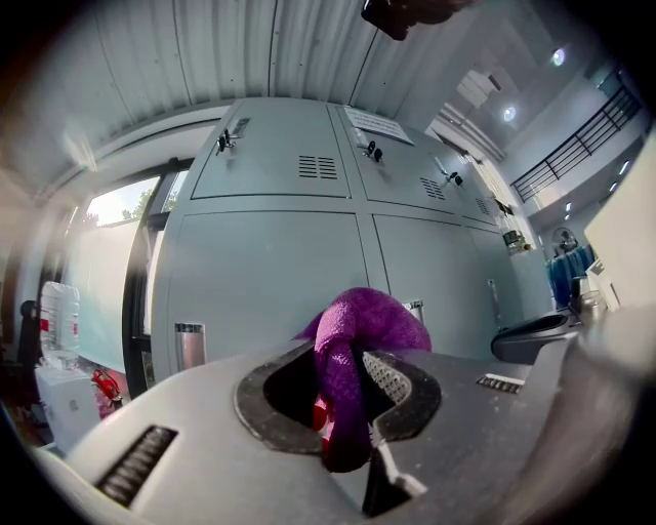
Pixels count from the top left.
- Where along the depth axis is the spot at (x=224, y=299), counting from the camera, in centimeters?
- Approx. 15.3 cm
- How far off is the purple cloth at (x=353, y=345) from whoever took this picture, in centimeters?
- Approx. 9.2 cm
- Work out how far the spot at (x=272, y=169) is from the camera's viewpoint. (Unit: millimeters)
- Approx. 226 mm
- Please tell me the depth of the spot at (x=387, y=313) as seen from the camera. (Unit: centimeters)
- Approx. 10.6 cm
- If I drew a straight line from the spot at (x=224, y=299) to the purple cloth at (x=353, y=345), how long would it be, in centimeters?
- Approx. 14.7 cm
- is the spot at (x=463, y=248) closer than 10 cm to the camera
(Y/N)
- N
